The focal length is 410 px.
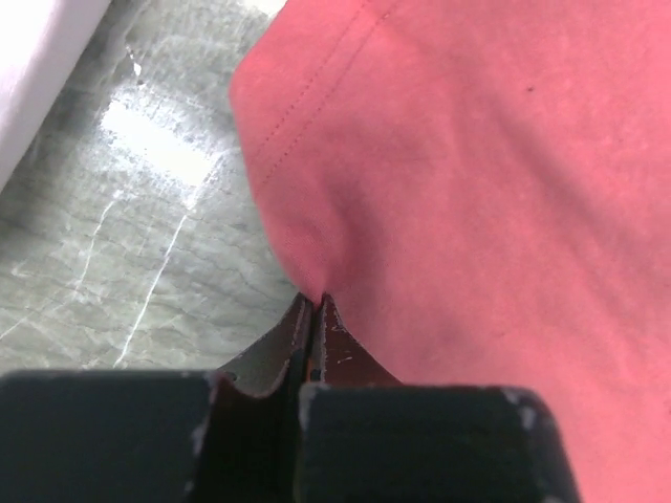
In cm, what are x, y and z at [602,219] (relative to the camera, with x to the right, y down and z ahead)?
(10.1, -1.3, 15.2)

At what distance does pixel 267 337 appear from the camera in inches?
3.95

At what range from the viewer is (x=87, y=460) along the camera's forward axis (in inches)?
1.16

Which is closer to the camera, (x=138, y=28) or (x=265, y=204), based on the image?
(x=138, y=28)

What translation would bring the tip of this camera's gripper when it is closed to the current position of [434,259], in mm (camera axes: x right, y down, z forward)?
(43, -16, 3)

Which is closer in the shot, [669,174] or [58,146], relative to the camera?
[58,146]

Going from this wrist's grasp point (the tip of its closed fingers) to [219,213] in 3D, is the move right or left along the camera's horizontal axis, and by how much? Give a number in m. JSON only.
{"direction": "left", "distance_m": 0.032}

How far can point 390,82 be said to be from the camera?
12.5 centimetres

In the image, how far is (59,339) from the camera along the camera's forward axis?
14.9cm

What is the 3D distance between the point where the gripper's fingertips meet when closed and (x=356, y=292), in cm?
1.6

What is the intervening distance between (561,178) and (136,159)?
0.142 m

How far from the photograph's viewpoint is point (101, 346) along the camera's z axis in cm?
15.2

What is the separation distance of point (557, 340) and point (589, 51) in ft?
0.367

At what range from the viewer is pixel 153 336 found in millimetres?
153

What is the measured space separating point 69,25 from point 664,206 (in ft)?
0.654

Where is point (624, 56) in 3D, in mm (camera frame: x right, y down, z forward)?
(92, -62, 128)

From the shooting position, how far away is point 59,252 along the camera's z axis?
13.6 cm

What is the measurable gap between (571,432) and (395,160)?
164 millimetres

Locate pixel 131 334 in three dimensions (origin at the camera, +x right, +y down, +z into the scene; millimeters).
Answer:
(-75, 30, 152)

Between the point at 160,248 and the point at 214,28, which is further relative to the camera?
the point at 160,248

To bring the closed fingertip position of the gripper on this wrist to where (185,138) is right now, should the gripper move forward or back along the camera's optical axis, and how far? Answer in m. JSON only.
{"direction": "back", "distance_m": 0.024}

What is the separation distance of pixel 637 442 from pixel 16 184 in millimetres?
291

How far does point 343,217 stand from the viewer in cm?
14.2

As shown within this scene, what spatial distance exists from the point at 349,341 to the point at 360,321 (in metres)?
0.062

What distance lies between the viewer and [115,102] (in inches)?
4.67
